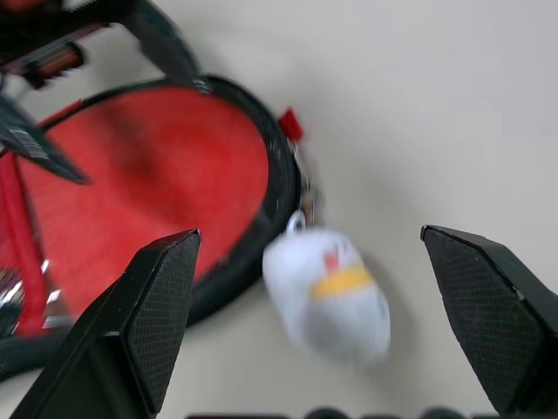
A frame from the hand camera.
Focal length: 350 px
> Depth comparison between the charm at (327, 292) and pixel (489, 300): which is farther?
The charm at (327, 292).
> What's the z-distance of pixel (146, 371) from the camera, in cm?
Approximately 6cm.
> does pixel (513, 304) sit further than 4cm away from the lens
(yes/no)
Yes.
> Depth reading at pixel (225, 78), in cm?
Approximately 26cm.
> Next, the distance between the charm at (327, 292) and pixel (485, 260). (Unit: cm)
Approximately 8cm.
